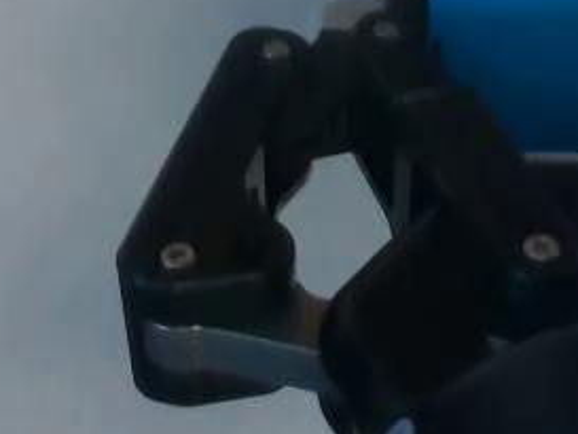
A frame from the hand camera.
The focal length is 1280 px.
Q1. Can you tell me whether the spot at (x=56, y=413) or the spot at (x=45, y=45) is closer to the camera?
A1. the spot at (x=45, y=45)

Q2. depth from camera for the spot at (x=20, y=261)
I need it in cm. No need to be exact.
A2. 43 cm

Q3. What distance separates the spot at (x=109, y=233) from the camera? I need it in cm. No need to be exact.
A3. 42 cm

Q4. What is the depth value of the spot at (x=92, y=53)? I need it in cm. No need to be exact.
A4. 36 cm

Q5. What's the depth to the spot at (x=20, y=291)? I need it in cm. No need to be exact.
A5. 44 cm

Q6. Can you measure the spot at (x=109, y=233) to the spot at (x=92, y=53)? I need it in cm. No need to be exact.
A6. 7 cm

